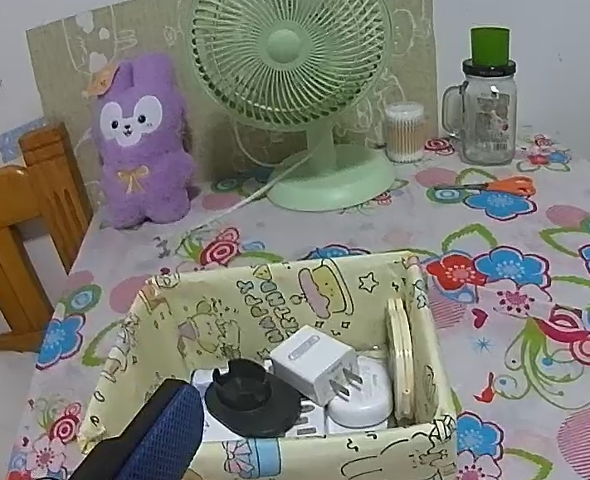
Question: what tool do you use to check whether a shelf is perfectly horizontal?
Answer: A spirit level

Question: i need the depth for the charger seen at 315,362
Answer: 12.8 inches

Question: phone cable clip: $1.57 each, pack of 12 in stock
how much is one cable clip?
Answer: One cable clip costs $1.57.

Question: Range to pixel 204,384?
Answer: 15.1 inches

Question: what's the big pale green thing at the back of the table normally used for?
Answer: Blowing air to cool people

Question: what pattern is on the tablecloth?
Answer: Colourful flowers

Question: What's the camera's distance to pixel 550,390?
Answer: 12.8 inches

Question: Is the black disc seen at 251,394 nearer the camera than the box seen at 274,477, or is it the reverse?
Answer: the box

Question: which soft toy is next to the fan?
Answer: A purple plush rabbit is sitting to the left of the fan.

